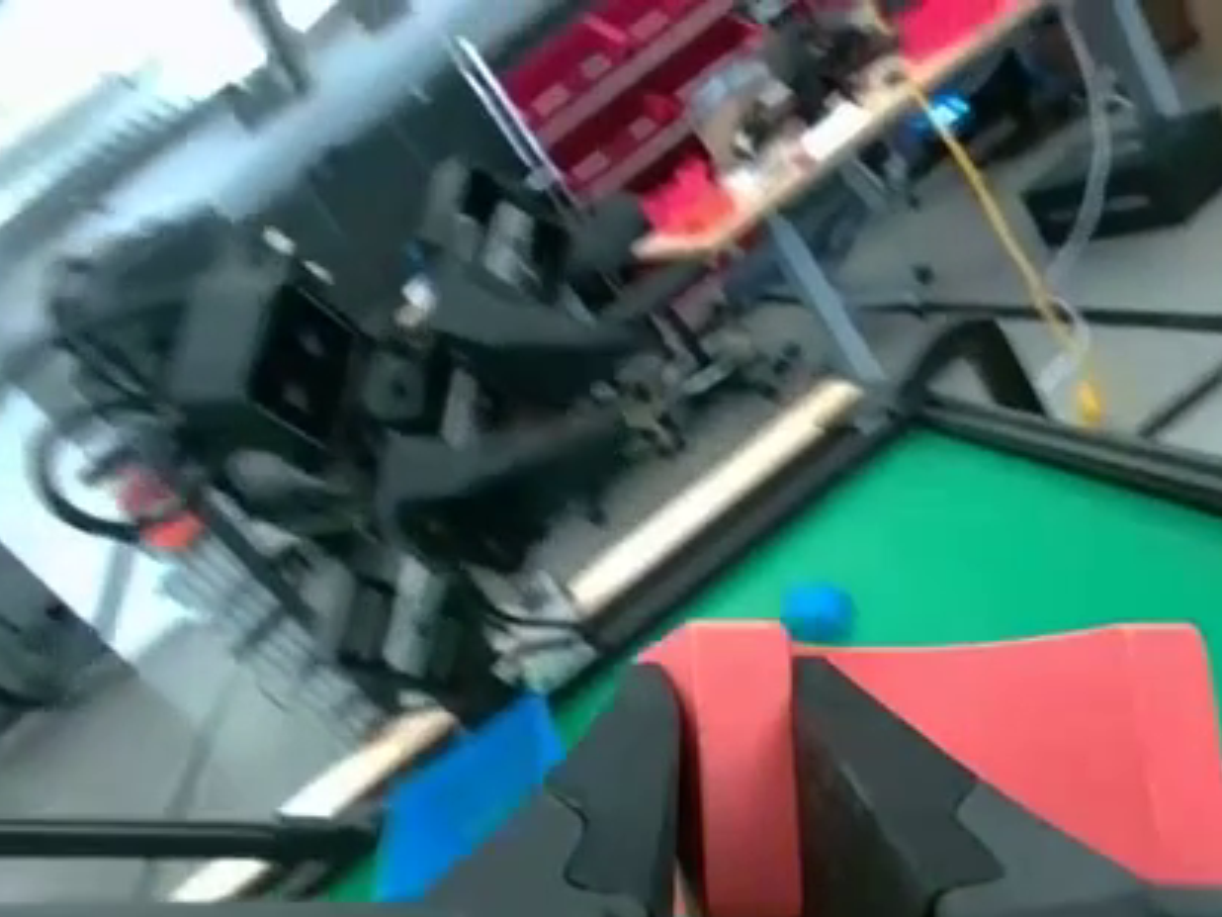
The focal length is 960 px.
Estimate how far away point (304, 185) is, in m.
4.10
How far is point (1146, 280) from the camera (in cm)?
223.4
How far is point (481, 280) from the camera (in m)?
0.31
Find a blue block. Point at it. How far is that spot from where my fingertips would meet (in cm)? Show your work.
Where the fingertips would meet: pixel (710, 706), depth ~ 10.9 cm
Blue block: pixel (452, 802), depth ~ 55.7 cm
Forward = object depth - fingertip depth = 55.7 - 10.9 = 44.8 cm
Right of the fingertips ~ -10.7 cm
Down from the fingertips ~ 13.2 cm
Straight-line distance = sqrt(forward**2 + right**2 + down**2) = sqrt(44.8**2 + (-10.7)**2 + 13.2**2) = 47.9 cm
